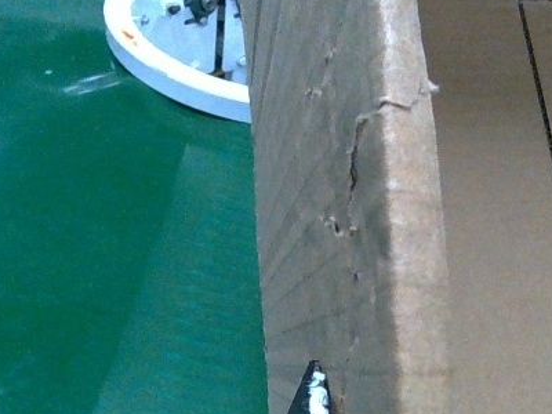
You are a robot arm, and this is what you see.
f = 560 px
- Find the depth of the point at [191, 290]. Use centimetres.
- Estimated at 52.2 centimetres.
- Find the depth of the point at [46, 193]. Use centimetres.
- Estimated at 60.1 centimetres.
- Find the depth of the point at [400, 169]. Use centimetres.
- Estimated at 6.2 centimetres.
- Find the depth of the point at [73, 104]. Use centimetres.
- Estimated at 73.6 centimetres.
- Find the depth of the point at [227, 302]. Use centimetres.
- Estimated at 51.6 centimetres.
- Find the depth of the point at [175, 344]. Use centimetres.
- Estimated at 47.4 centimetres.
